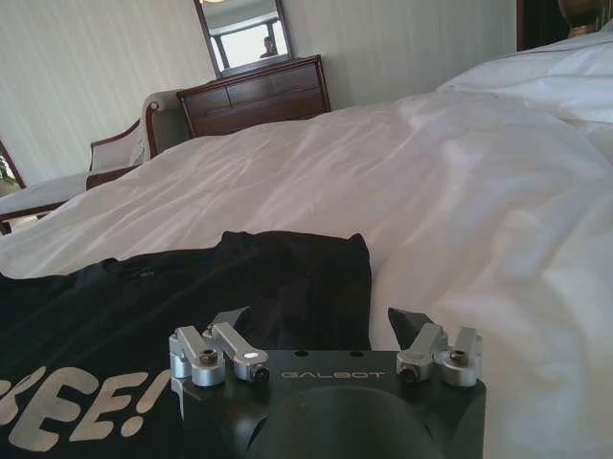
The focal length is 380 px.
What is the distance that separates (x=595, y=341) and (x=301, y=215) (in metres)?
0.33

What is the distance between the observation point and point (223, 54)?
3179 mm

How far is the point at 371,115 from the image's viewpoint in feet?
3.58

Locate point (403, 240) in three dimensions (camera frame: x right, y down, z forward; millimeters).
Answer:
(101, 8, 373)

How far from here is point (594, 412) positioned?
17.5cm

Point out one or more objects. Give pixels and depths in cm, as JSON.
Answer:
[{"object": "sleeve", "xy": [306, 277], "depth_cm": 32.6}]

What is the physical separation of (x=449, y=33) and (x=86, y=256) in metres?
3.34

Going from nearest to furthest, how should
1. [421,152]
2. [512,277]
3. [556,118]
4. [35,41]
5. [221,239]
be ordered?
1. [512,277]
2. [221,239]
3. [421,152]
4. [556,118]
5. [35,41]

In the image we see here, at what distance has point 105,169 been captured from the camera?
3523mm

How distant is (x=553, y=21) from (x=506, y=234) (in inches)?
127.90

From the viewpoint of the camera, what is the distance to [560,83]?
72.0cm

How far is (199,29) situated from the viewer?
3.14m

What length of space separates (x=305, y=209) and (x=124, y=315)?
0.25m

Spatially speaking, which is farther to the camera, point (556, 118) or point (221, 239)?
point (556, 118)

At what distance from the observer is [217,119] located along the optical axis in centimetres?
297.7

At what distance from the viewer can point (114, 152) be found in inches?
137.67

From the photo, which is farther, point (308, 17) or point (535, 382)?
point (308, 17)

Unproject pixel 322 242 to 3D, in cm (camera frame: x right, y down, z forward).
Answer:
(2.1, 1.0, 38.7)
